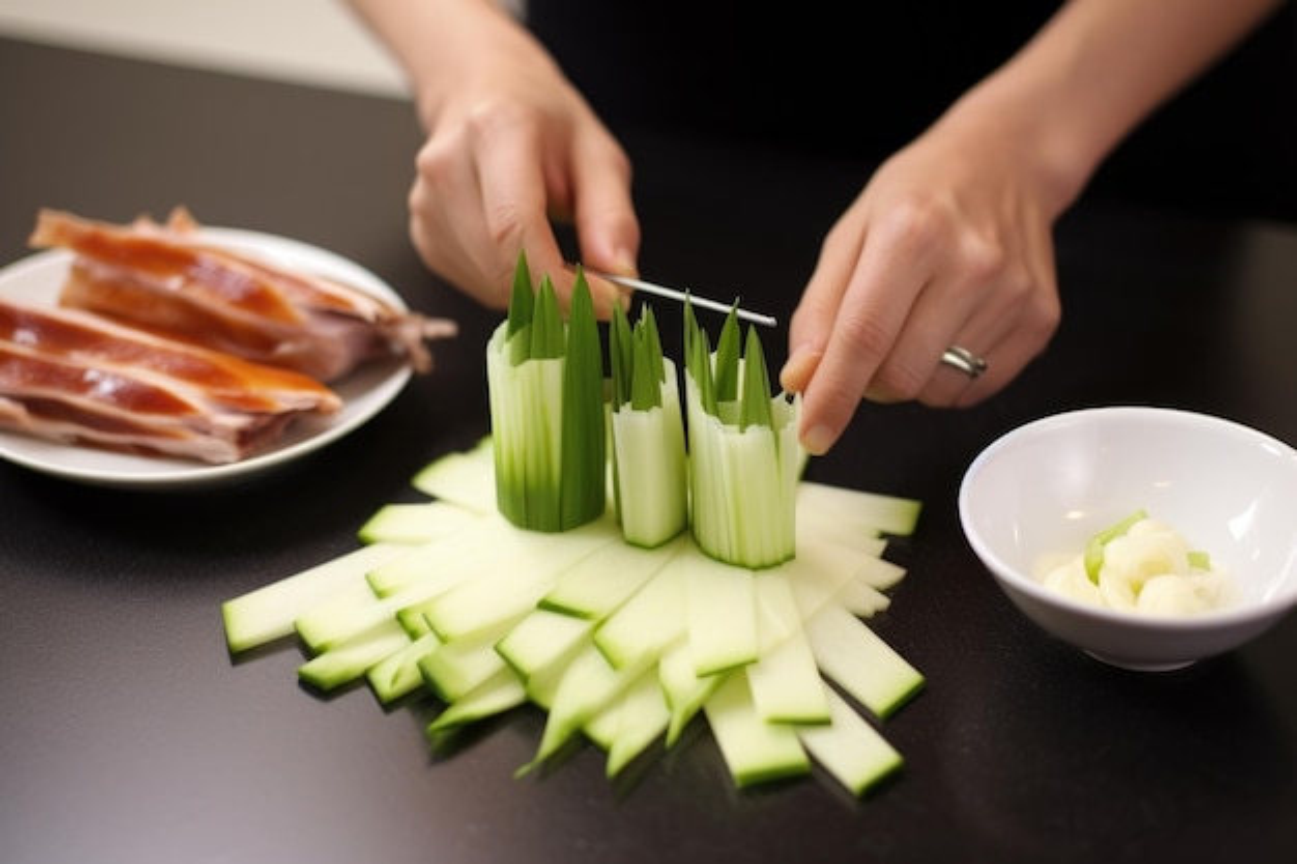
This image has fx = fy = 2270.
the crispy duck skin near (228, 297) z distance from camera = 0.968 m.
the crispy duck skin near (228, 297) width = 0.041 m.
length estimate for the crispy duck skin near (228, 297) = 0.180 m.
